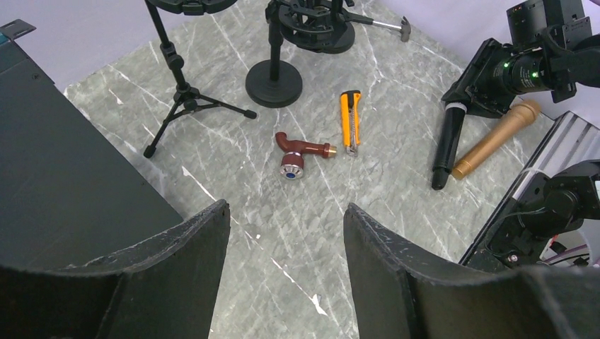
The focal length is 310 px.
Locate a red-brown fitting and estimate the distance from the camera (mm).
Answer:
(293, 154), 502 mm

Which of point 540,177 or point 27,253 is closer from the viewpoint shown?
point 27,253

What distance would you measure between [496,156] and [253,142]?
1.495 feet

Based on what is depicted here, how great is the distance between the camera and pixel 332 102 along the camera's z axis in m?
0.592

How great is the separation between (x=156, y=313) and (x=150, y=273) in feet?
0.035

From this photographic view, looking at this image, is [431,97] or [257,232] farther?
[431,97]

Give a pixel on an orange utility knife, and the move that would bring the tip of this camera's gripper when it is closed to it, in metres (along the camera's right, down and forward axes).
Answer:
(350, 116), offset (0.101, -0.119, 0.419)

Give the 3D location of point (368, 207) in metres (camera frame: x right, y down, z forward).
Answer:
(0.115, 0.060, 0.508)

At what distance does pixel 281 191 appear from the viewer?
0.507 m

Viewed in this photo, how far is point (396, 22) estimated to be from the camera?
0.706 metres

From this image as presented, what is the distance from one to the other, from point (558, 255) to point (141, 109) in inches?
30.07

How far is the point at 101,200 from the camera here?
13.21 inches

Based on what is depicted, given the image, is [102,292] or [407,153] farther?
[407,153]

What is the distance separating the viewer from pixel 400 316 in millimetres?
66

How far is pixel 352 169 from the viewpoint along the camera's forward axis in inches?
21.05

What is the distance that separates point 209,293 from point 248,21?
66.9cm

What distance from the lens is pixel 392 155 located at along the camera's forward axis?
0.555 m

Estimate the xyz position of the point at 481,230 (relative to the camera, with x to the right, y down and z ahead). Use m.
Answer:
(0.309, 0.100, 0.513)

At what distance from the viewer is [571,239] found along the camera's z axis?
519mm
